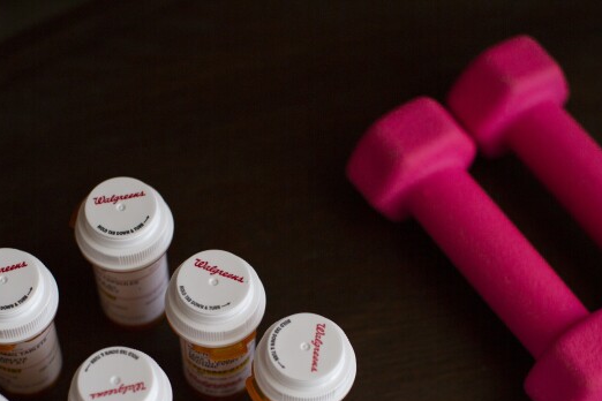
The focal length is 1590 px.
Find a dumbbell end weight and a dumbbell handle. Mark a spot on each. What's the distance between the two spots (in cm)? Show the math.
Dumbbell end weight: at (592, 371), depth: about 64.7 cm
Dumbbell handle: at (495, 258), depth: about 67.7 cm
Gap in the image plane: about 5.9 cm
Depth gap = 67.7 - 64.7 = 3.0 cm
Total distance = sqrt(gap in the image plane^2 + depth gap^2) = sqrt(5.9^2 + 3.0^2) = 6.6 cm
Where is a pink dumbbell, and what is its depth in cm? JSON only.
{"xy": [502, 266], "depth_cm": 67.5}
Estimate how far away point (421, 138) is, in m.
0.700
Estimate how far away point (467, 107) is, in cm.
72.4
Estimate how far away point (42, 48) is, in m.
0.733
